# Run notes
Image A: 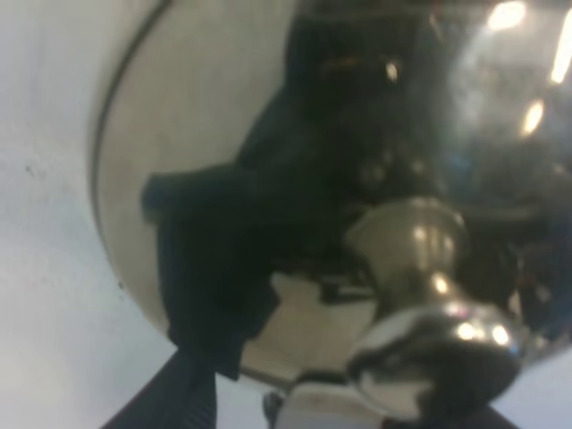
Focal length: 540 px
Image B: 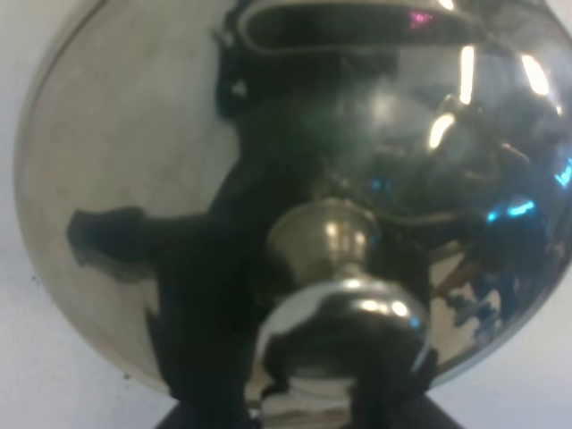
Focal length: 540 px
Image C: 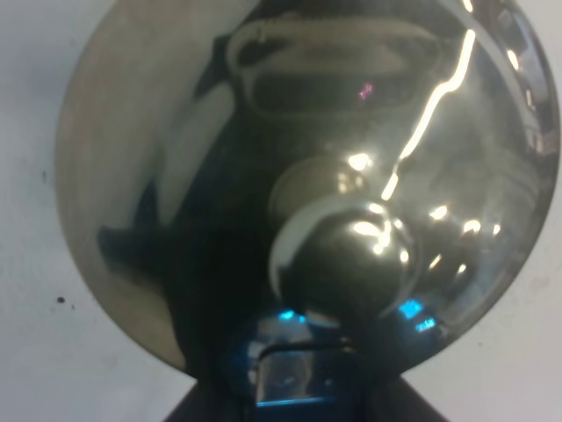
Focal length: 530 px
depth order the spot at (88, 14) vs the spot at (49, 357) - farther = spot at (49, 357)
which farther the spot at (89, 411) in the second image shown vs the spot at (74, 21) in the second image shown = spot at (89, 411) in the second image shown
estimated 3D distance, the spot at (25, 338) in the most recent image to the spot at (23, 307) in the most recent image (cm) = 1.5
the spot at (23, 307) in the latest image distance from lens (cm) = 21.7
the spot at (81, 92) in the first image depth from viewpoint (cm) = 16.2
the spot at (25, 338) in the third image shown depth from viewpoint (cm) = 22.3
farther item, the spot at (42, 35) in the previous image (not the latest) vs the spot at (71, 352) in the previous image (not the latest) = spot at (71, 352) in the previous image (not the latest)
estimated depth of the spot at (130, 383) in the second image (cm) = 20.9
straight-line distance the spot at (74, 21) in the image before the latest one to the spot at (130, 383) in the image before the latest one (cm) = 13.1
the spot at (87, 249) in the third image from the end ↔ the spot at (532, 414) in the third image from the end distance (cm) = 19.6
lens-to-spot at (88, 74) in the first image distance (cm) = 15.9
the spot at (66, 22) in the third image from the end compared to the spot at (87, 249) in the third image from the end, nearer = spot at (66, 22) in the third image from the end
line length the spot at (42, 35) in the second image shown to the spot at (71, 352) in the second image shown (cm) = 11.2
